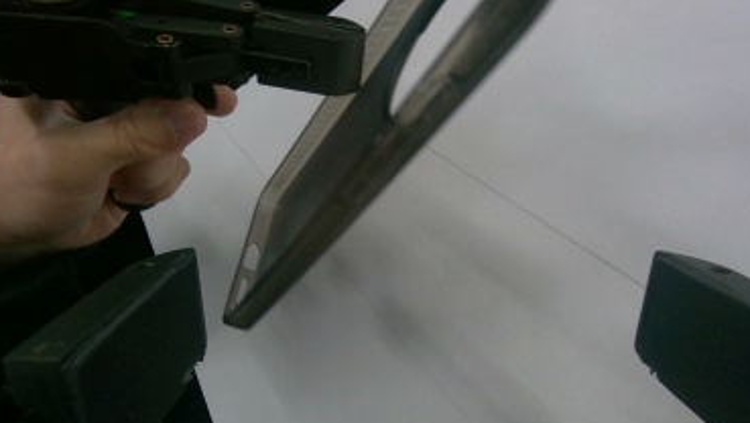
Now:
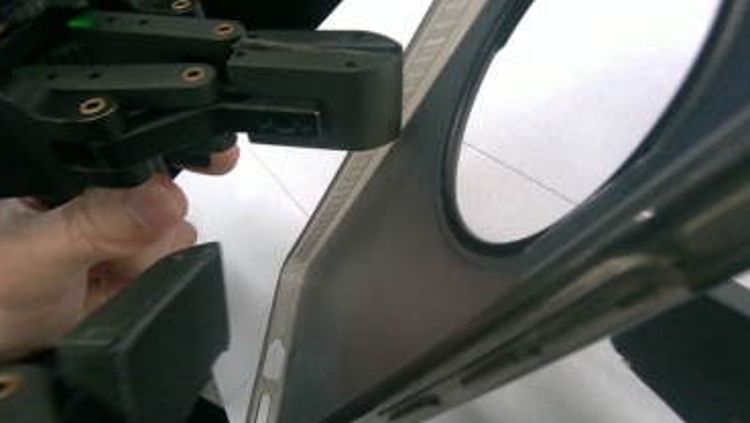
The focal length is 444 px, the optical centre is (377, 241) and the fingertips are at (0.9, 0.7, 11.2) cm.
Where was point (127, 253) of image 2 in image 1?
[155, 155]
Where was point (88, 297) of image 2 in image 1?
[103, 206]
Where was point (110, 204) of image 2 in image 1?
[151, 116]
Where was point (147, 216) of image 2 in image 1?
[178, 126]
